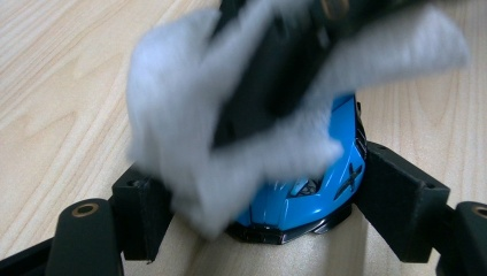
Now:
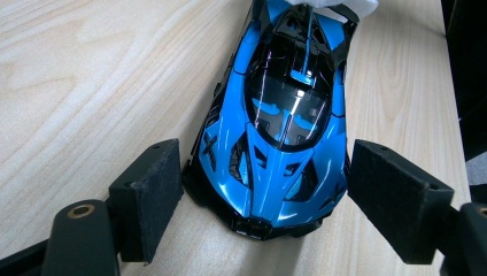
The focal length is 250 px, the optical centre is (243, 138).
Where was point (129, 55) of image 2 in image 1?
[119, 77]
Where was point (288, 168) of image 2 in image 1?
moved
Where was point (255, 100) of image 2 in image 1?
moved
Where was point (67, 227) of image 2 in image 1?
on the gripper
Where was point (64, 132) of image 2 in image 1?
[71, 164]
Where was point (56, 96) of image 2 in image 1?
[61, 133]
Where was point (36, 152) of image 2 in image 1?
[50, 187]
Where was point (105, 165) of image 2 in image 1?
[106, 186]
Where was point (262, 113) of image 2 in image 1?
moved
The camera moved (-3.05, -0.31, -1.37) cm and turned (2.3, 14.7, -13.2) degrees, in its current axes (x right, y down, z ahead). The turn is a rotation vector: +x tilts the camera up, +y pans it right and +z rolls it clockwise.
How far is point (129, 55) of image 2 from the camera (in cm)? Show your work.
In image 1: (119, 77)
Lens distortion: small
Corrected for the turn = (119, 77) rotated by (-2.3, -14.7, 13.2) degrees = (49, 39)
Parallax in x = 49 − 129 = -80 px
Pixels from centre = 49 − 243 = -194 px
Depth = (focal length × move right − pixels from centre × move ahead) ÷ parallax = (250 × (-3.05) − (-194) × (-1.37)) ÷ (-80) = (-762.5 − 265.78) ÷ (-80) = -1028.28 ÷ (-80) = 12.9 cm
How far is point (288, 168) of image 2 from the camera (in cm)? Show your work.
In image 1: it moved, so can't triangulate
Estimated depth ≈ 10.4 cm
